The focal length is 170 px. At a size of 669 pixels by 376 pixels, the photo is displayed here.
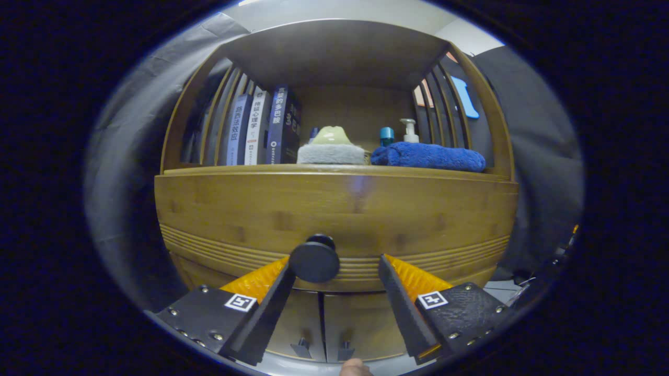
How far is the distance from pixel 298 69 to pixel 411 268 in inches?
24.03

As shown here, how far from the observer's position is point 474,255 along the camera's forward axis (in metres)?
0.159

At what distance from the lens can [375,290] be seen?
15.6 cm

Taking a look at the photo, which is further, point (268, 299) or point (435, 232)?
point (435, 232)

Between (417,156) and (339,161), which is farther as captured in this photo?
(417,156)

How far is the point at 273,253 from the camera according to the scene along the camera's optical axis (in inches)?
6.37

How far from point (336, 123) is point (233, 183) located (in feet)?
1.488

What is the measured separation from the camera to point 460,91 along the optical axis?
0.555 meters

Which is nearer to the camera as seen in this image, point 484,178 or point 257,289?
point 257,289

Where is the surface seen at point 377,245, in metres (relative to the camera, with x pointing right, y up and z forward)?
(0.039, -0.057, 0.160)

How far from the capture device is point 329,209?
0.157 metres

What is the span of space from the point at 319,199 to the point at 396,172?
0.259ft

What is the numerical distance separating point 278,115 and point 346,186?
32.2cm

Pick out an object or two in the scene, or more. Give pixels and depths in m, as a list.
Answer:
- teal-capped bottle [386, 135]: 0.415 m
- rolled blue towel [429, 156]: 0.210 m
- grey sponge-like block [330, 153]: 0.162 m
- pump bottle [409, 130]: 0.427 m

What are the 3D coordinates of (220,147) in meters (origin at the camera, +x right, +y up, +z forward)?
(-0.286, 0.134, 0.329)

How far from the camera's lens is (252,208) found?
6.23 inches

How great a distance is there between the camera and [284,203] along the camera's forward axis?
6.19 inches

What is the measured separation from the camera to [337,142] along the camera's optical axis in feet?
0.549
